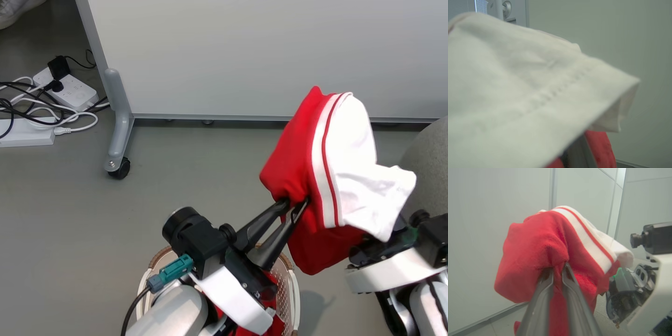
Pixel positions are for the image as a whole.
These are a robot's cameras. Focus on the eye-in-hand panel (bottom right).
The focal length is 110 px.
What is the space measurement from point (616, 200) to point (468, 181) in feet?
4.815

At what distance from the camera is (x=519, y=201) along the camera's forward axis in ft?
2.066

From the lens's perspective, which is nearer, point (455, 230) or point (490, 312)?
point (455, 230)

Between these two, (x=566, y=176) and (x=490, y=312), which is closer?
(x=490, y=312)

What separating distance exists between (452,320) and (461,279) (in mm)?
217

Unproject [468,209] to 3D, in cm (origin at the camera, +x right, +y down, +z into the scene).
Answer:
(-39.7, -18.5, 47.6)

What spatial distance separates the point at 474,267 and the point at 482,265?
0.120 ft

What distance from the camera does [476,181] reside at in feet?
1.534

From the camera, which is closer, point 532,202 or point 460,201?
point 460,201

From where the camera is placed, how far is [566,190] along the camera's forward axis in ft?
2.845

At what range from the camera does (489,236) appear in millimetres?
570

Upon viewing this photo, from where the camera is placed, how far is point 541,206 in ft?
2.462

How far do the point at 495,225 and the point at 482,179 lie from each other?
0.675 feet

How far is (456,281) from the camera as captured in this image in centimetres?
51.3

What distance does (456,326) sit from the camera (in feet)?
1.834

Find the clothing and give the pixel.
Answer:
(540, 245)

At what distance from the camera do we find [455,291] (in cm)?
52.0

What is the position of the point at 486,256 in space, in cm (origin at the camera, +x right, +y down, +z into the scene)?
(-37.8, 2.4, 58.5)
